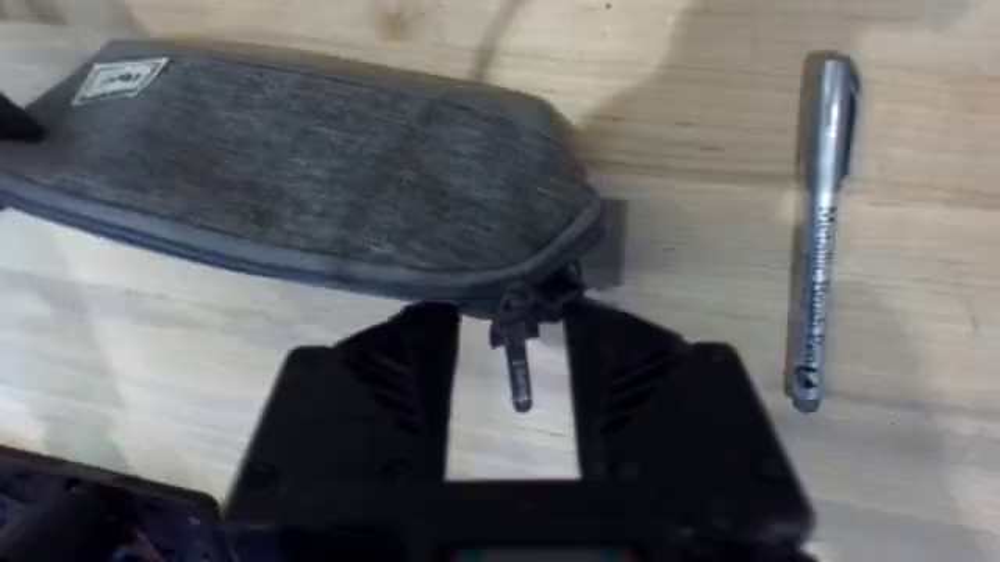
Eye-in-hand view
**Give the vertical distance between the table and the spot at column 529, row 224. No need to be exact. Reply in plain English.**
It's 6cm up.

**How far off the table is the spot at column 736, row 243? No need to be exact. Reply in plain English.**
It's 0cm up.

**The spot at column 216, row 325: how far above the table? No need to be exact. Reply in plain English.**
It's 0cm up.

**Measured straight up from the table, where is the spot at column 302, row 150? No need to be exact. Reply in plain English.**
It's 6cm up.

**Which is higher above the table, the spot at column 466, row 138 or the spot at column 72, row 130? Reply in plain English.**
The spot at column 72, row 130 is higher.

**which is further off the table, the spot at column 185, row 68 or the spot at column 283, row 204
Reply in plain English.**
The spot at column 283, row 204 is higher.

